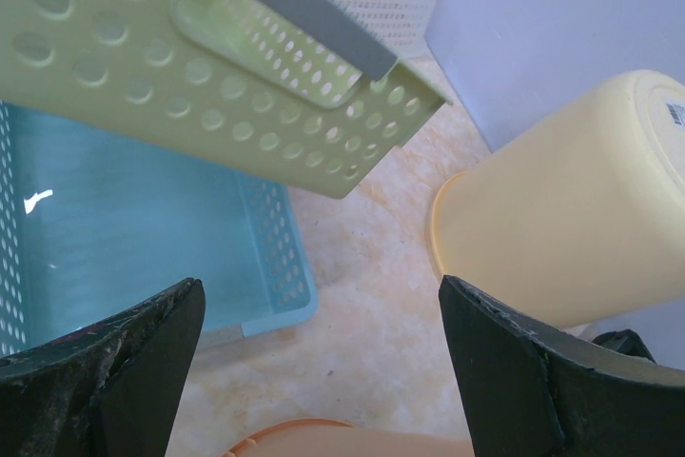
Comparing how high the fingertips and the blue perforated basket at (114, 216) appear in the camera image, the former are lower.
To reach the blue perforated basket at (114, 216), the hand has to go left.
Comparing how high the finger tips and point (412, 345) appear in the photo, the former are higher.
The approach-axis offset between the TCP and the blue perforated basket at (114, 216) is 16.8 centimeters.
